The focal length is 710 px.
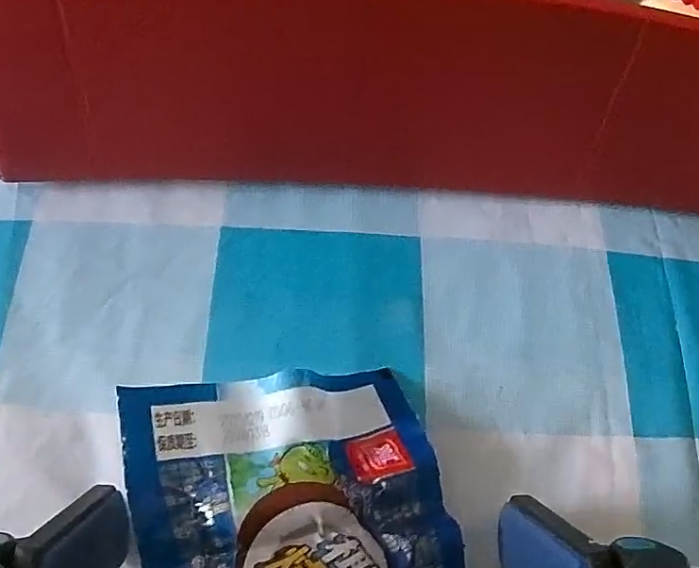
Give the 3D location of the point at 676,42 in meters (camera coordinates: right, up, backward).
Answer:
(0.078, 0.059, -0.149)

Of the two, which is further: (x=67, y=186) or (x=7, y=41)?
(x=67, y=186)

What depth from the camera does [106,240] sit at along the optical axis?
0.19 metres

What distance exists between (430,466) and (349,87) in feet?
0.30

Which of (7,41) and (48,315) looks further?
(48,315)

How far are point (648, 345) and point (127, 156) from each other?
0.500 ft

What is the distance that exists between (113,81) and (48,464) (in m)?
0.10

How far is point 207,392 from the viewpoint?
0.15 meters

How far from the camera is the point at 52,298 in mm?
177

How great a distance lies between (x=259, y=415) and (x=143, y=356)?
39 millimetres

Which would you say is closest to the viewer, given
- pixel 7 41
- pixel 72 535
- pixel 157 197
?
pixel 72 535

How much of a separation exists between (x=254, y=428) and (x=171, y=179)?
8.2 cm

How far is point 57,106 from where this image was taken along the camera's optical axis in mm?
168

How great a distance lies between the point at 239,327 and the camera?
17.6cm

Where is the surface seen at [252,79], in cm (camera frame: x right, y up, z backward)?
(-2.3, 4.9, -16.4)

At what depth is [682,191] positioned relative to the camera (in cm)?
19.5

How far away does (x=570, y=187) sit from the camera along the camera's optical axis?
0.20m

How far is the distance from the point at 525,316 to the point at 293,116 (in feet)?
0.26

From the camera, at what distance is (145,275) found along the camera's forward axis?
7.16 inches

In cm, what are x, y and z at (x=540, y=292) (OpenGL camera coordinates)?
(5.2, -0.2, -18.8)

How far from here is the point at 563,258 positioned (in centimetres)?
19.4

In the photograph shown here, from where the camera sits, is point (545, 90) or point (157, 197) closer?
point (545, 90)

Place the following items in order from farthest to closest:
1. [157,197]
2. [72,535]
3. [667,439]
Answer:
[157,197] → [667,439] → [72,535]
